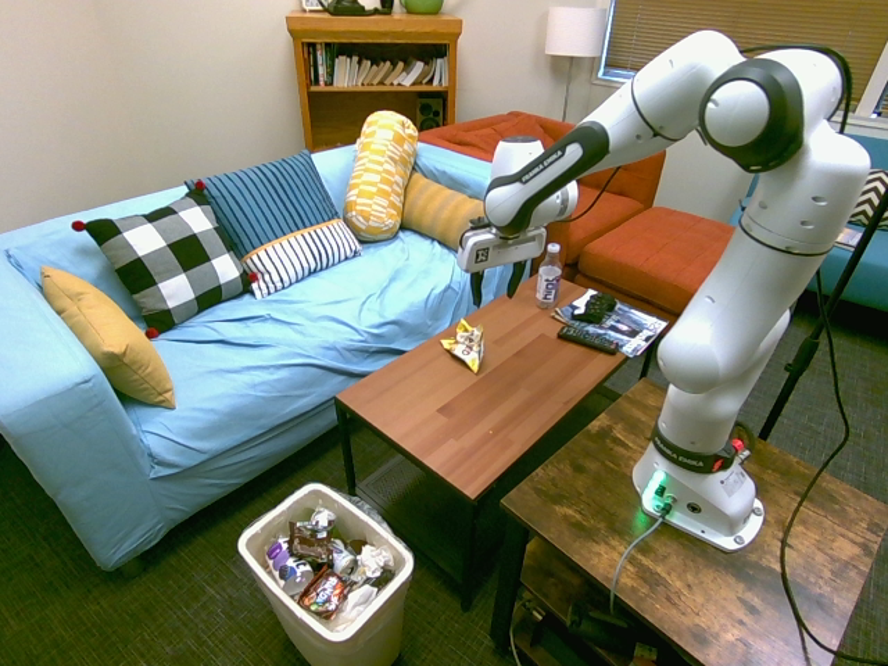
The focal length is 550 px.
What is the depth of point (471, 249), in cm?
105.8
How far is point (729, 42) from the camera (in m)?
0.67
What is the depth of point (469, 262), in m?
1.07
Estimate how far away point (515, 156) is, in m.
0.97
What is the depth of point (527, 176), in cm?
86.2
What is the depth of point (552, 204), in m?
0.94
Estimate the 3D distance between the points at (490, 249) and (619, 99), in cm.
39.0
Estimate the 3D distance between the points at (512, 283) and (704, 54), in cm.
60.0
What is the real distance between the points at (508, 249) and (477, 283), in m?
0.09
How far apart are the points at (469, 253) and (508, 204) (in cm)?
18.2
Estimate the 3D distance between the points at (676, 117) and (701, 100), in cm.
3.4
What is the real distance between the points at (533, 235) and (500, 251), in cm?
8.6
